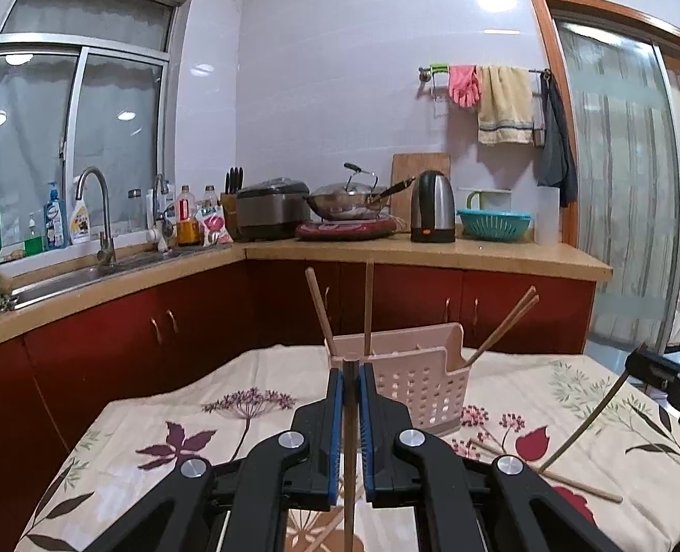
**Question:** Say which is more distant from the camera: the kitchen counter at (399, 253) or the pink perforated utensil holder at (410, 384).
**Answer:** The kitchen counter sits farther back.

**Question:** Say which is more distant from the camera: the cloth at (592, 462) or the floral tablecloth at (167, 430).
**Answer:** The floral tablecloth sits farther back.

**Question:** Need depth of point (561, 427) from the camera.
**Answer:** 34.8 centimetres.

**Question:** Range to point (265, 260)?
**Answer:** That's 104.6 centimetres.

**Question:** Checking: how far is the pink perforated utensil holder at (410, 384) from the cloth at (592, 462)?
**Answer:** I get 29.4 centimetres.

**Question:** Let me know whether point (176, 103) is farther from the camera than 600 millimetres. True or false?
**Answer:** True

